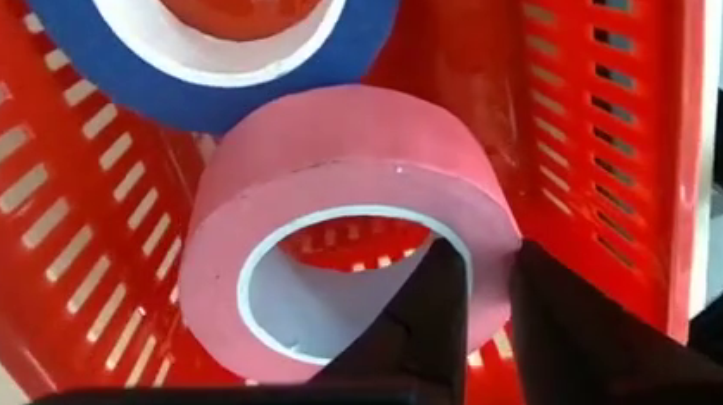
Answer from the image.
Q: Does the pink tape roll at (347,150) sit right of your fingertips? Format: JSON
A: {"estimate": false}
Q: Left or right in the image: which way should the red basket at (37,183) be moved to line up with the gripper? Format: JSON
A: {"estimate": "right"}
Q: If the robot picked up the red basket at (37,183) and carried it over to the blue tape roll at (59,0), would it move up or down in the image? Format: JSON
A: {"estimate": "up"}
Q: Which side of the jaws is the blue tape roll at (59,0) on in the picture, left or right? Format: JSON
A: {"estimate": "left"}
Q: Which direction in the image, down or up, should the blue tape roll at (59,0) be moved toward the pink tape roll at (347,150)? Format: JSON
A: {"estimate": "down"}
